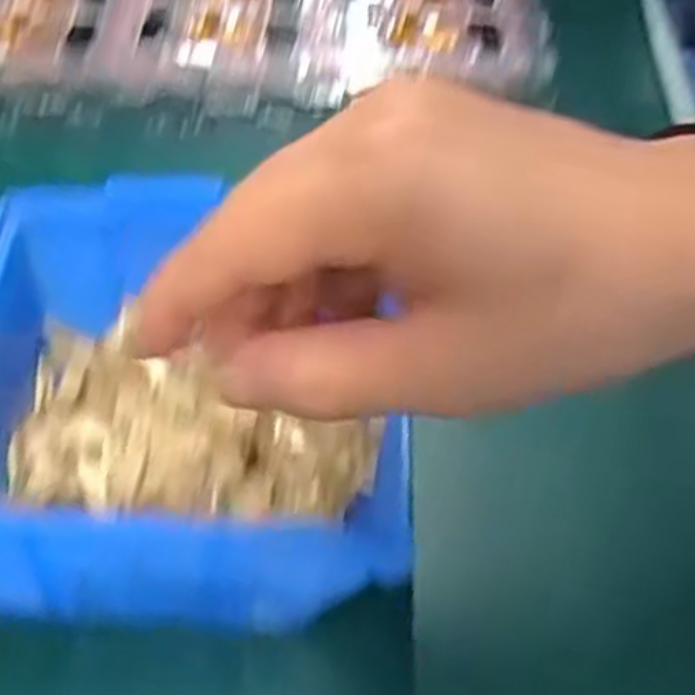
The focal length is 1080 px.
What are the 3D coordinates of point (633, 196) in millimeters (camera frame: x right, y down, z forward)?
(56, -30, 215)

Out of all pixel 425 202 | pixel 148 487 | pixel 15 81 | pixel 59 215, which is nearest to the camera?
pixel 425 202

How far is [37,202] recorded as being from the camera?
0.335m

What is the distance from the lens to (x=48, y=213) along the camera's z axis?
0.336 meters

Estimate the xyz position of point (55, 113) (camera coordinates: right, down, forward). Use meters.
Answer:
(-0.124, -0.100, 0.448)

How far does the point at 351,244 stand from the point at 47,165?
284 millimetres

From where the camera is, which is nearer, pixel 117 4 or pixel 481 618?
pixel 481 618

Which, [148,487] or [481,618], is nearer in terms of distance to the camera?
[148,487]

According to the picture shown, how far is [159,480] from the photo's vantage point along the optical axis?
11.72 inches

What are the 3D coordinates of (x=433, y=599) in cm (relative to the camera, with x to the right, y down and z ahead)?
(2.7, 7.9, 35.0)

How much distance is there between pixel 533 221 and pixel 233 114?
0.276 metres

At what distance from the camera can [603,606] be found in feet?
1.123

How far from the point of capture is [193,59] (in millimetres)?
463

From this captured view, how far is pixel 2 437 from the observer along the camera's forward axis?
338 millimetres

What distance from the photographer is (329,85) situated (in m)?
0.447

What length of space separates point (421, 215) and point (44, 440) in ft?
0.548

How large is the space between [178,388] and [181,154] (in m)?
0.188

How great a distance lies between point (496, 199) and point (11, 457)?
19.4 cm

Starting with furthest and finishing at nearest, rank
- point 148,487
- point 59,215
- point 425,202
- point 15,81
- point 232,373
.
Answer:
point 15,81 → point 59,215 → point 148,487 → point 232,373 → point 425,202

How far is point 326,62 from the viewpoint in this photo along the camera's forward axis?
45.7 centimetres

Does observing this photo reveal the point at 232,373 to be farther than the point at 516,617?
No

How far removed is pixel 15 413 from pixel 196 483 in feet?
0.288

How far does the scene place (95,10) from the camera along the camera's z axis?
0.486 meters
